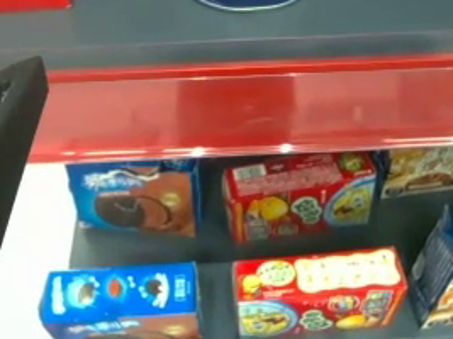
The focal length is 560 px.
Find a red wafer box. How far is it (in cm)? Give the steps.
Position in the image: (306, 294)
Edge pixels: (237, 300), (405, 285)
Apparent span = √((405 - 237)² + (300 - 285)²) = 169 px
Real span ≈ 14.4 cm
Depth = focal length × real span / apparent span = 560 × 14.4 / 169 = 47.7 cm
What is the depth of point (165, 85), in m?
0.22
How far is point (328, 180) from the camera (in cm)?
53.0
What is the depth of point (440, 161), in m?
0.56
